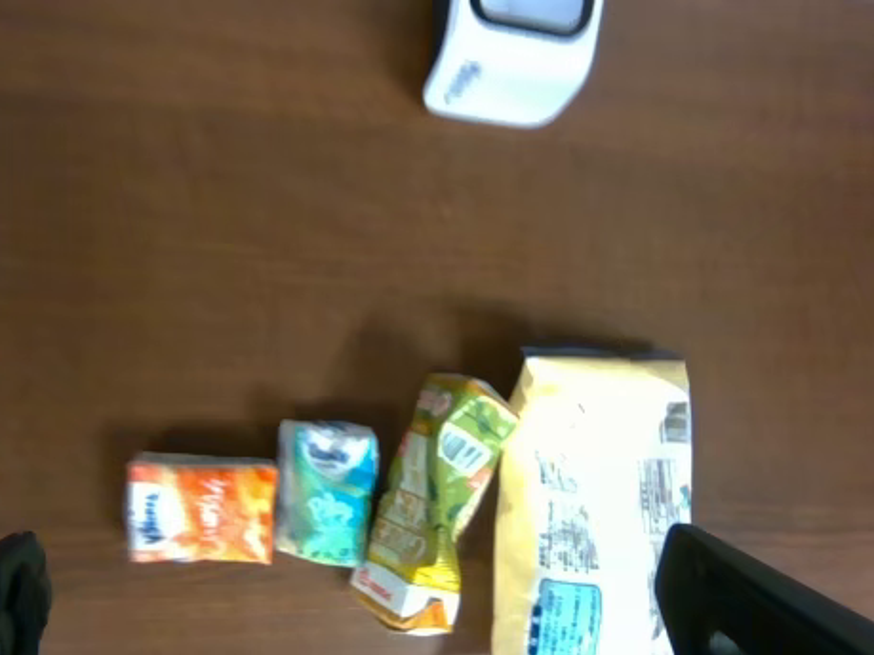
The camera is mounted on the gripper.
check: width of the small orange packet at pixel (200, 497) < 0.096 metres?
Yep

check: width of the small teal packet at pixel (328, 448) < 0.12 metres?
Yep

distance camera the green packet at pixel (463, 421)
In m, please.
Roughly 0.322 metres

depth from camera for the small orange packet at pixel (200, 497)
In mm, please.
Roughly 314 millimetres

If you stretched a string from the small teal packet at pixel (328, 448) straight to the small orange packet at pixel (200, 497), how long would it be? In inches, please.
Roughly 2.8 inches

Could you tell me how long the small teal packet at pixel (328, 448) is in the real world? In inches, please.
Roughly 2.9 inches

